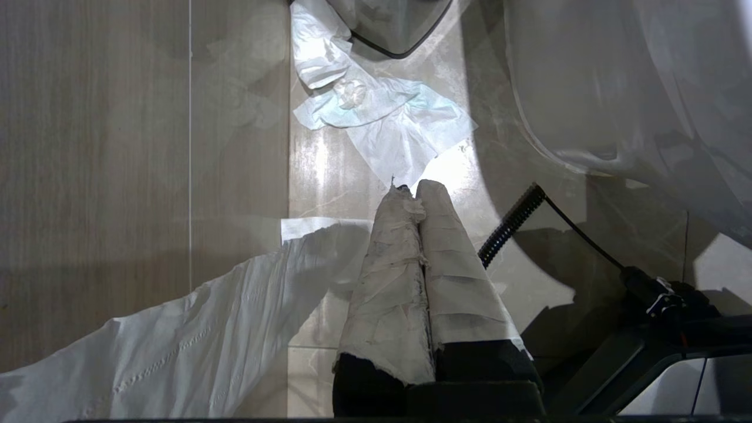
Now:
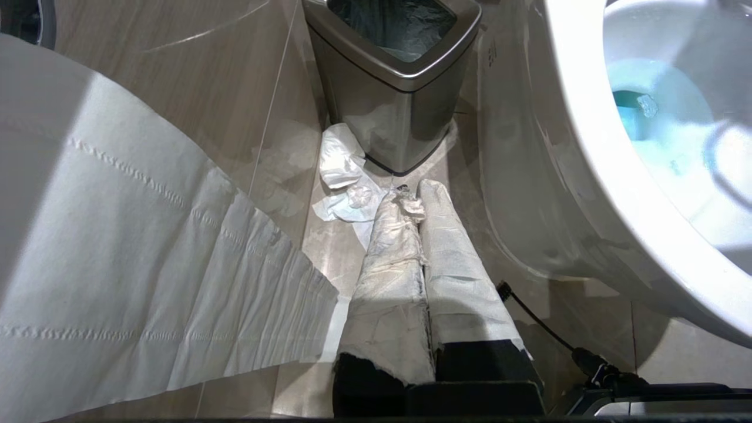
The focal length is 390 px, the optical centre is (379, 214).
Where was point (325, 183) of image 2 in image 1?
[304, 82]
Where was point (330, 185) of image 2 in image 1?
[310, 85]
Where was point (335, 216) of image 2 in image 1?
[323, 122]
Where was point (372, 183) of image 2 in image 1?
[365, 74]
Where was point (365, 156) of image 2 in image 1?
[351, 35]
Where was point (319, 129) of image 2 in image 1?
[285, 2]
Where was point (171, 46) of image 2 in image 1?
out of view
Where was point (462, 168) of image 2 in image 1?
[481, 37]
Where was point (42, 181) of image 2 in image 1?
out of view
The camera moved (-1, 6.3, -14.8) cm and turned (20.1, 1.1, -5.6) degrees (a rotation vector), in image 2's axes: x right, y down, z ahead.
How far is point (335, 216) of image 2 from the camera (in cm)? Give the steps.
Same point in image 1: (323, 122)
Lens distortion: small
Corrected for the turn = (323, 122) rotated by (-20.1, -1.1, 5.6) degrees = (319, 255)
Parallax in y = 255 − 216 = 39 px
Pixels from centre = 255 − 214 = 41 px
Depth = (focal length × move down − pixels from centre × move ahead) ÷ parallax = (390 × 6.3 − 41 × (-14.8)) ÷ 39 = (2457 − (-606.8)) ÷ 39 = 3063.8 ÷ 39 = 78.6 cm
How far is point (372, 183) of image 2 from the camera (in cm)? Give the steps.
Same point in image 1: (365, 74)
Lens distortion: small
Corrected for the turn = (365, 74) rotated by (-20.1, -1.1, 5.6) degrees = (365, 215)
Parallax in y = 215 − 183 = 32 px
Pixels from centre = 215 − 214 = 1 px
Depth = (focal length × move down − pixels from centre × move ahead) ÷ parallax = (390 × 6.3 − 1 × (-14.8)) ÷ 32 = (2457 − (-14.8)) ÷ 32 = 2471.8 ÷ 32 = 77.2 cm
